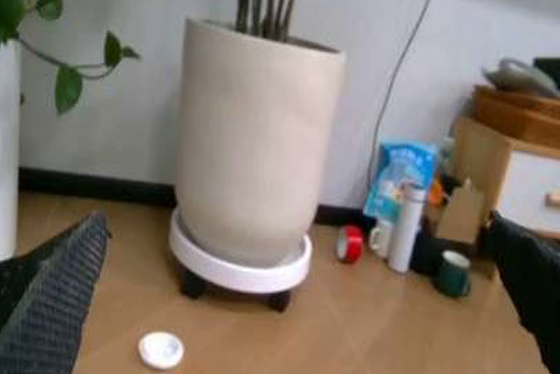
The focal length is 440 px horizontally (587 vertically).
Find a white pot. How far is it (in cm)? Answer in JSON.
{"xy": [258, 96], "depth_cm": 94.8}
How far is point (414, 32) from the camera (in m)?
1.531
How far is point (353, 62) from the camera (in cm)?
152.3
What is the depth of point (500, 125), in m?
1.479
